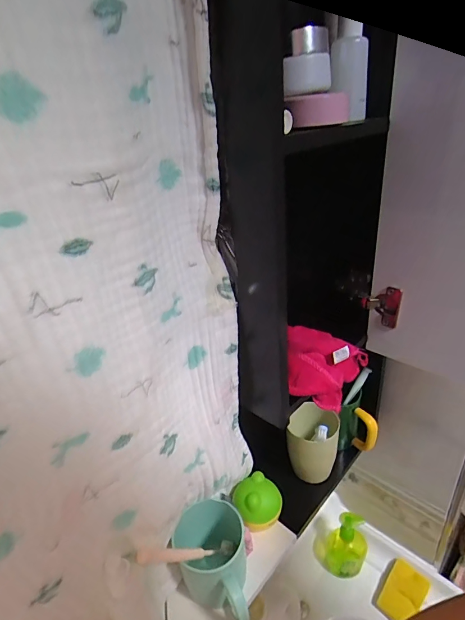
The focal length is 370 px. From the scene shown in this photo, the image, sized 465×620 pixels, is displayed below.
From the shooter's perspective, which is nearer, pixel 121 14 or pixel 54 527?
pixel 121 14

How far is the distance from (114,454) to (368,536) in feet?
2.35

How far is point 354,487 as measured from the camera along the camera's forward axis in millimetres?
806

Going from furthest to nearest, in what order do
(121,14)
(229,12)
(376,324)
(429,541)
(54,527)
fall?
(429,541) > (376,324) > (54,527) > (229,12) > (121,14)

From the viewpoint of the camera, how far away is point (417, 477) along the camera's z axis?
0.69 metres

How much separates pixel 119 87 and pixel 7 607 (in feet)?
1.35

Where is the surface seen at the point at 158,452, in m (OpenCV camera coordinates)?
(-0.074, 0.141, 0.364)

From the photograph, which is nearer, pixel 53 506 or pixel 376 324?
pixel 53 506

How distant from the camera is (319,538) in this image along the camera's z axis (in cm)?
82.7

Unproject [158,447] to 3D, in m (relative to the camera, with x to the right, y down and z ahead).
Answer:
(-0.073, 0.136, 0.364)

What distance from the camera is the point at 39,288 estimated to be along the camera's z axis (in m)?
0.24

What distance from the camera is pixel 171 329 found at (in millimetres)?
354

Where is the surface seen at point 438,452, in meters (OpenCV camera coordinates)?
(0.355, 0.246, 0.632)

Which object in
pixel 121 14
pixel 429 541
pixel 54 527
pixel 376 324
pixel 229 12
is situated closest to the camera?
pixel 121 14

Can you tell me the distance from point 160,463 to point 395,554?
0.68m

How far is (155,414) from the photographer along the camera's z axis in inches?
13.96

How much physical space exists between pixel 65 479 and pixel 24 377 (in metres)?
0.10

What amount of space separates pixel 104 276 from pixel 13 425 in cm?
12.4

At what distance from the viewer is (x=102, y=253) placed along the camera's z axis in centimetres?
27.2

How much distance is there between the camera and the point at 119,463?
33.1cm

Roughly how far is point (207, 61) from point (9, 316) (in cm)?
23.7

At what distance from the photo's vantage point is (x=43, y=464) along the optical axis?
0.945 ft

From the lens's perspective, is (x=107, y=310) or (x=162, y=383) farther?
(x=162, y=383)
